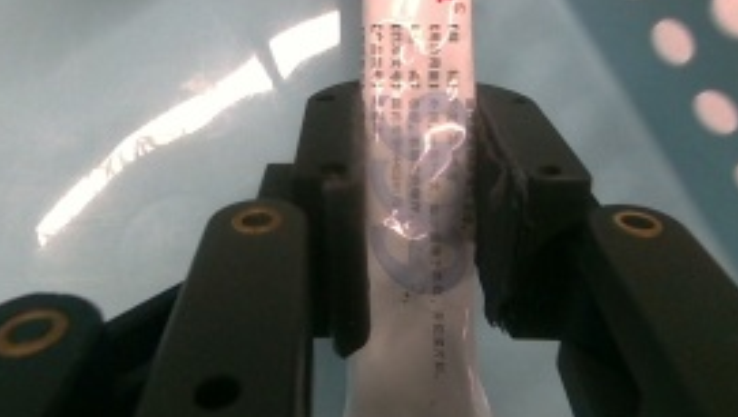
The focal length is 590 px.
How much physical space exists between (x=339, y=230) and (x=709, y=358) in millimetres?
46

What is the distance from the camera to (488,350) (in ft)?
0.40

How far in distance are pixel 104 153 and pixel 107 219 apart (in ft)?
0.04

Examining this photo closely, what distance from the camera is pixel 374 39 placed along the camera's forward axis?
0.09 meters

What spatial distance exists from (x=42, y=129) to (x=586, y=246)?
0.10 metres

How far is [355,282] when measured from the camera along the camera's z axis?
8.4 cm

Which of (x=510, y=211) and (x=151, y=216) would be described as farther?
(x=151, y=216)

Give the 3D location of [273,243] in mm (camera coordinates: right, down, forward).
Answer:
(-12, 4, 74)

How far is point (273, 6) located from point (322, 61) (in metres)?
0.01

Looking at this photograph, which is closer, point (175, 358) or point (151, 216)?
point (175, 358)

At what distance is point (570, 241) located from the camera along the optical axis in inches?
3.23

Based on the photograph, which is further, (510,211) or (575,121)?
(575,121)

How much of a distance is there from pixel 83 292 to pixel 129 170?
0.082ft

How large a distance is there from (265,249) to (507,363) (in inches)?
2.72

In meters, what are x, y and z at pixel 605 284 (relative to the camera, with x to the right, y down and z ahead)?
(0.029, 0.009, 0.073)

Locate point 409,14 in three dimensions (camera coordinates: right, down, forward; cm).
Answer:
(0.6, -2.9, 8.9)

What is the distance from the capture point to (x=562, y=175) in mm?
79

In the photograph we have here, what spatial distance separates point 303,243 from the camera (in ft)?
0.24

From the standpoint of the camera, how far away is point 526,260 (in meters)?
0.08

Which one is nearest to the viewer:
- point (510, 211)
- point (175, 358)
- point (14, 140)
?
point (175, 358)

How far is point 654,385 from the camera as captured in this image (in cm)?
6.0

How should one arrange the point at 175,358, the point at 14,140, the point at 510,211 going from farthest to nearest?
the point at 14,140 > the point at 510,211 > the point at 175,358

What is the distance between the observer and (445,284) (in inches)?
3.64
